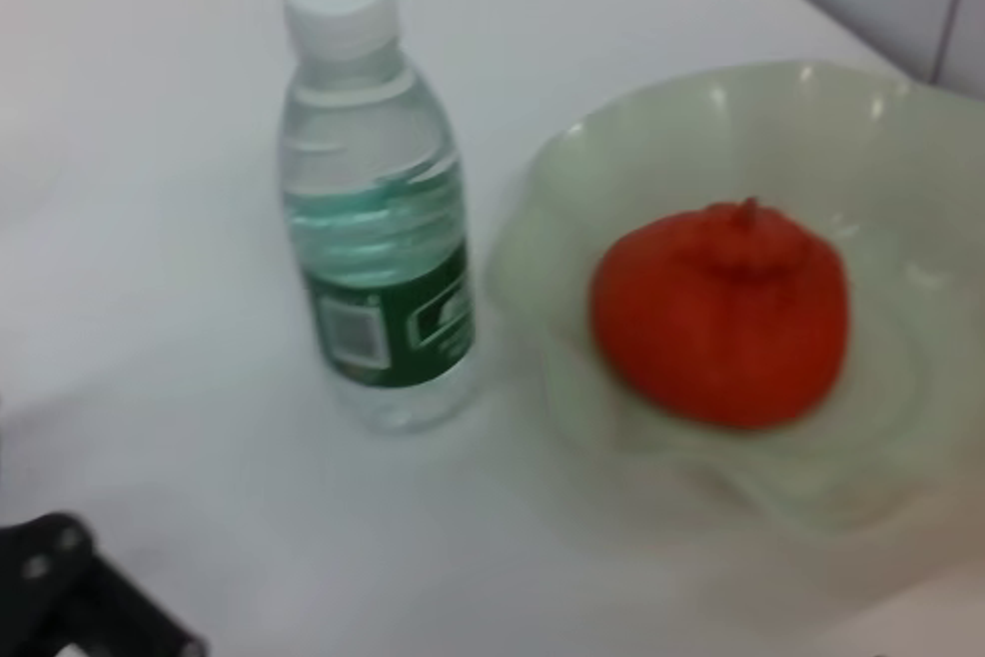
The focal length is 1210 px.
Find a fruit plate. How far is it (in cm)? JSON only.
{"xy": [924, 182], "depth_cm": 46.6}
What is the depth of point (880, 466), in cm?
41.5
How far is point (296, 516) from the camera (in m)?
0.42
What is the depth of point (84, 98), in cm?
60.5
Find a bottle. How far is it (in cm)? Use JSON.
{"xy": [368, 162], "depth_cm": 36.3}
